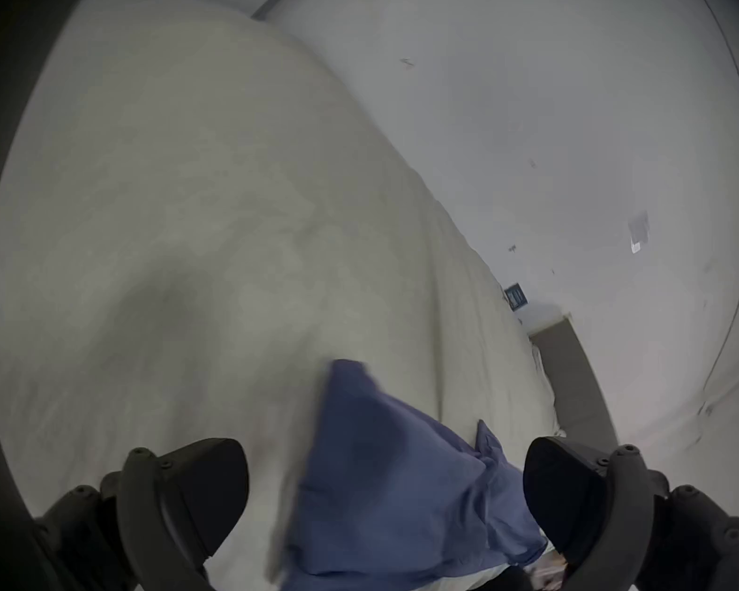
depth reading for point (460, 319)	442 millimetres
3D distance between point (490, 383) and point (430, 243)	294 millimetres
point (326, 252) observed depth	235 millimetres
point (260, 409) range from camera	123 millimetres
